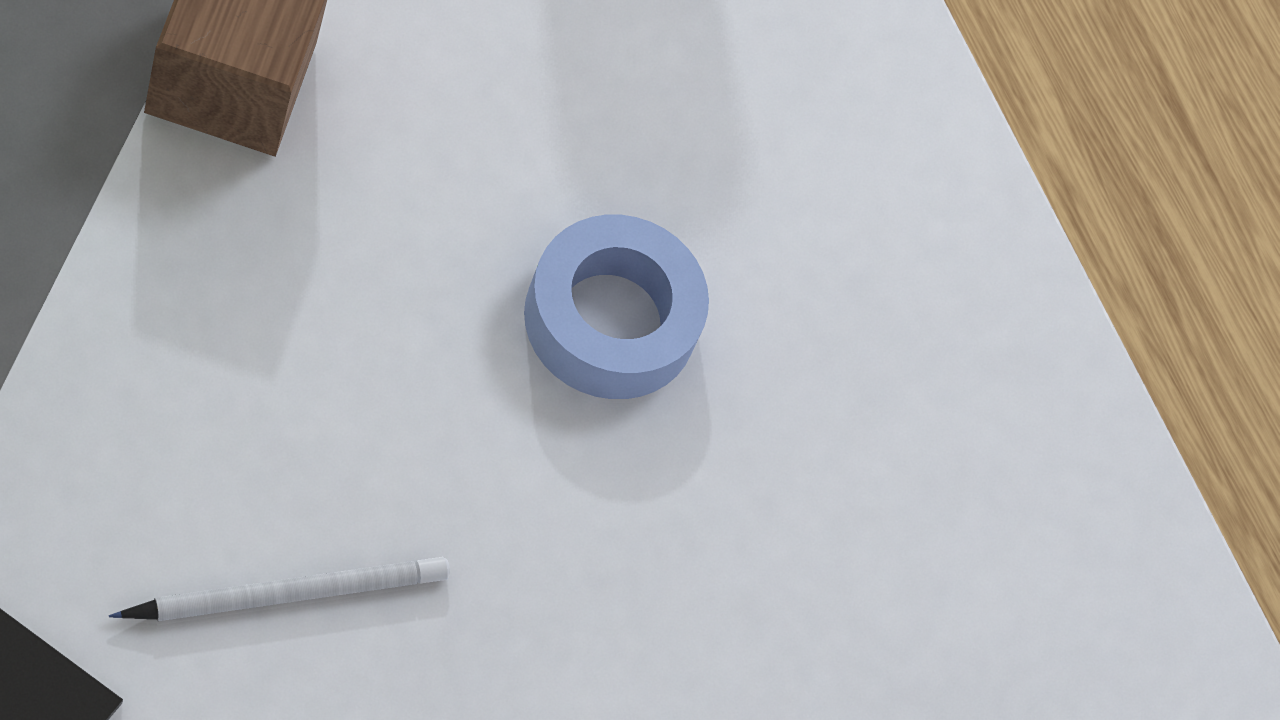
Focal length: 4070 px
Question: So how far away from us is the surface at 649,425 in this picture, in metres? Digits only.
Answer: 1.3

Question: What's the camera depth reading for the pen located at 289,590, in metres? Digits only.
Answer: 1.2

Question: Is distance camera to the surface at 674,238 smaller than 3.1 m?
Answer: Yes

Question: How much distance separates the camera from the surface at 489,128, in metres? Digits only.
Answer: 1.3

Question: From this vantage point, how far off is the surface at 578,343, in metres? Digits only.
Answer: 1.3

Question: Depth of the surface at 401,153 from the viewer, in metres? Digits only.
Answer: 1.3

Question: Let me know the depth of the surface at 278,14. (Unit: metres) Digits only.
Answer: 1.3

Question: Please tell me the depth of the surface at 204,129 as seen from the camera. (Unit: metres) Digits only.
Answer: 1.3

